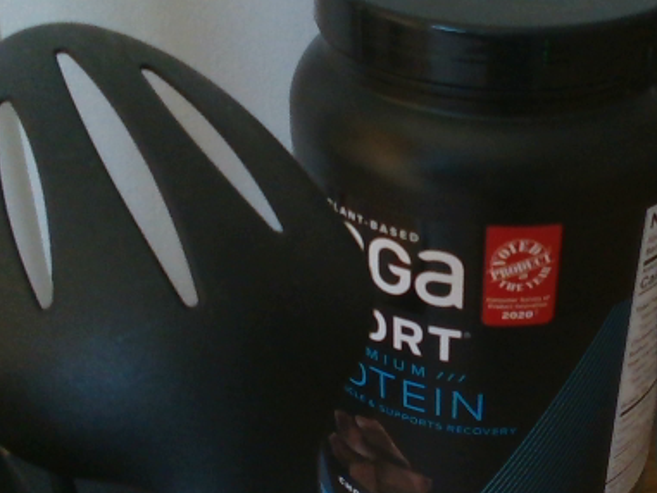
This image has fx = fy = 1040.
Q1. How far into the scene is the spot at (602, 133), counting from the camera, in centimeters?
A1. 27.6 centimeters from the camera.

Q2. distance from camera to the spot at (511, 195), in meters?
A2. Roughly 0.277 meters.

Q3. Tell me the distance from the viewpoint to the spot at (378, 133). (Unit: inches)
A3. The depth is 11.2 inches.

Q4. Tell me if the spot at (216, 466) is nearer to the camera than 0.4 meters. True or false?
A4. true

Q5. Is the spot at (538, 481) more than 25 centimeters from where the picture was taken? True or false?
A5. true

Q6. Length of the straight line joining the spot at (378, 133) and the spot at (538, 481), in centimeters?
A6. Around 13.5 centimeters, point to point.

